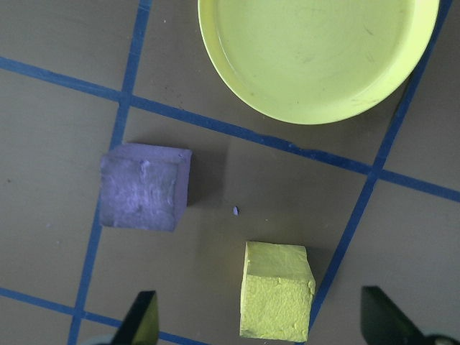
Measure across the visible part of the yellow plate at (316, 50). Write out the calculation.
Real span ≈ 16.4 cm
Opposite edges: (211, 62), (417, 62)
Apparent span = 417 - 211 = 206 px
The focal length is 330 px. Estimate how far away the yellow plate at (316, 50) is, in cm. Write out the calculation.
Depth = focal length * real span / apparent span = 330 * 16.4 / 206 = 26.3 cm
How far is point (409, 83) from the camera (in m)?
0.29
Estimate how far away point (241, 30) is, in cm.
27.4
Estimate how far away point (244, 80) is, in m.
0.28
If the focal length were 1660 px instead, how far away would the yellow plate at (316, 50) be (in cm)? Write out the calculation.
Depth = focal length * real span / apparent span = 1660 * 16.4 / 206 = 132.2 cm
